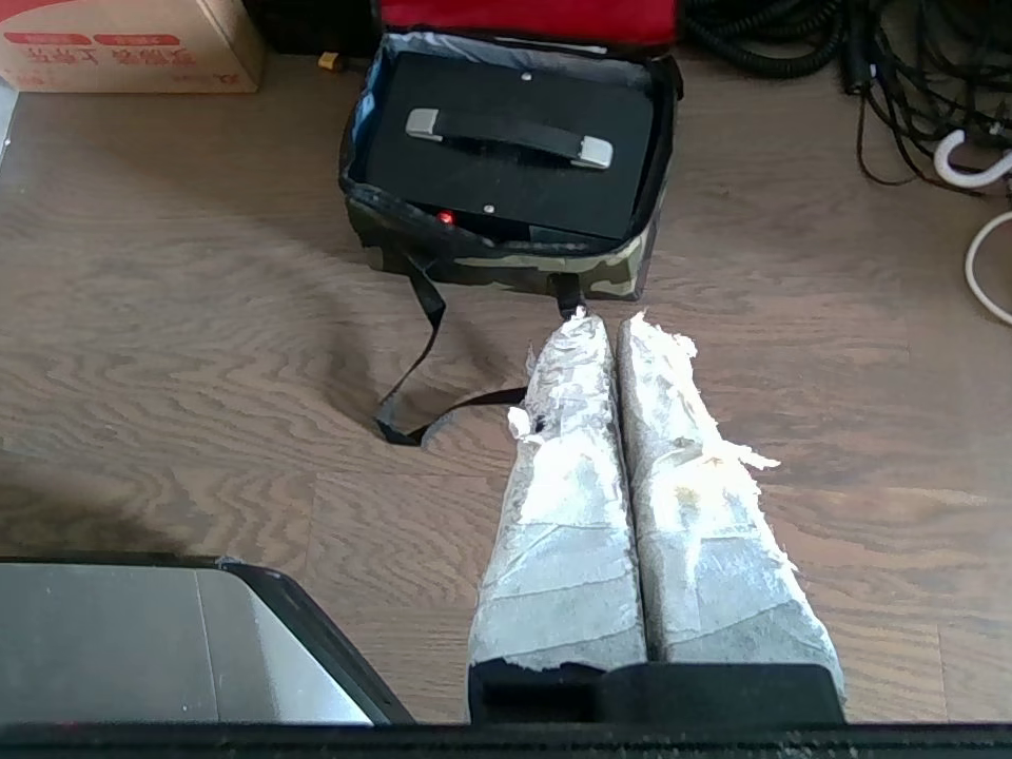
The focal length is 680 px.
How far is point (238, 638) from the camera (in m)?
0.417
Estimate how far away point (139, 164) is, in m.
0.812
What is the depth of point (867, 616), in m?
0.654
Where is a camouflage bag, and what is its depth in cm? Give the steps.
Position in the image: (508, 259)
Opposite edges: (342, 143), (673, 150)
Apparent span = √((673 - 342)² + (150 - 143)²) = 331 px
Physical span ≈ 30.7 cm
Distance = focal length × physical span / apparent span = 680 × 30.7 / 331 = 63.1 cm
